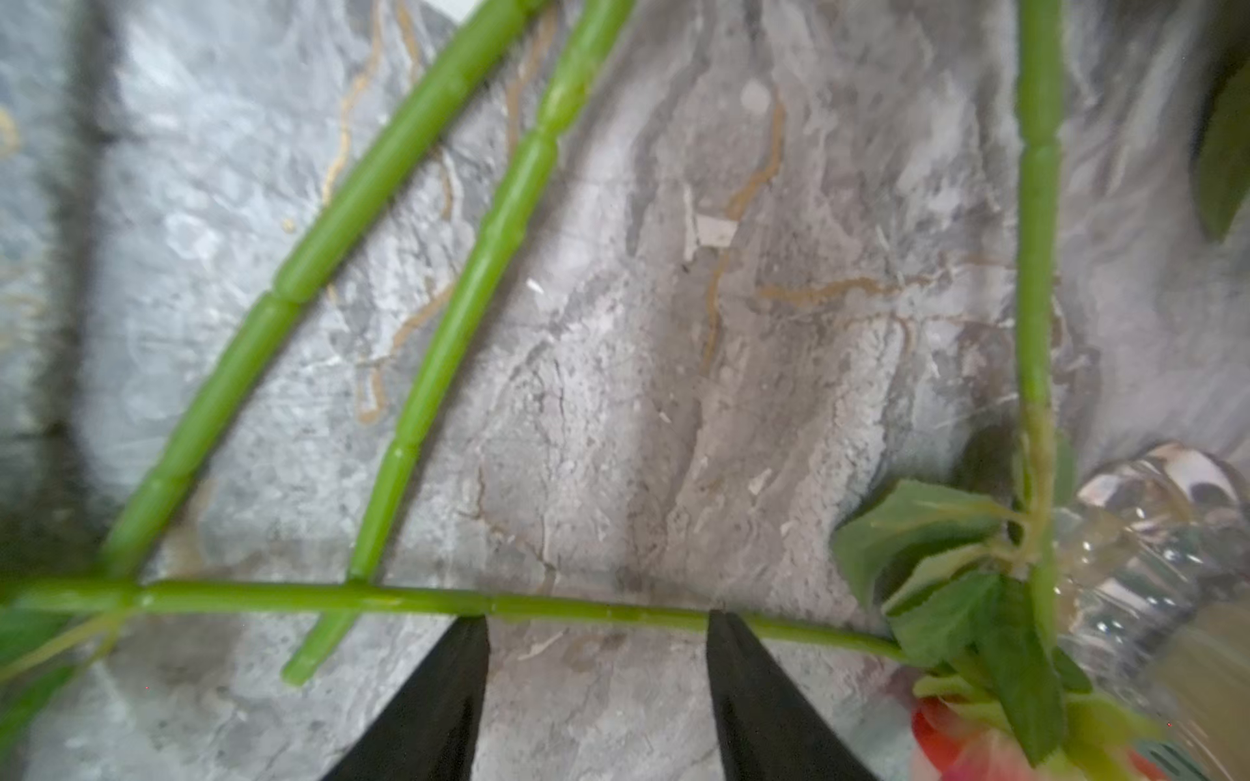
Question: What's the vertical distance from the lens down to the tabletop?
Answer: The camera is at 7.7 cm.

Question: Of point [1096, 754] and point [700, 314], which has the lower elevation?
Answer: Point [700, 314] is lower.

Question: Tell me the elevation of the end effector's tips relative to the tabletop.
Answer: The tips are 1.5 cm up.

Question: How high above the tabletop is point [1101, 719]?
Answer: It's 3.6 cm up.

